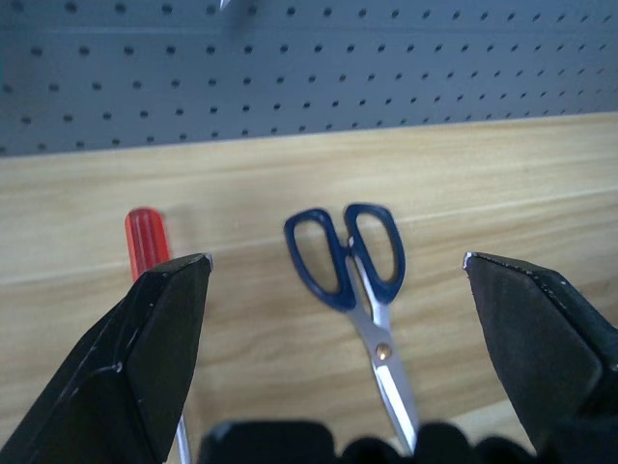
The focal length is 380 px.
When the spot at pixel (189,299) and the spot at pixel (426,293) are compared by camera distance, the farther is the spot at pixel (426,293).
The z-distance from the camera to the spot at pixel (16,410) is 20 centimeters.
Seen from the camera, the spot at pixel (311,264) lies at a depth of 26 centimeters.
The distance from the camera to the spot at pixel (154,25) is 23 centimeters.
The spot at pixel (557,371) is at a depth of 7 centimeters.
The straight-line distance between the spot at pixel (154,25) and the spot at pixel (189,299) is 21 centimeters.
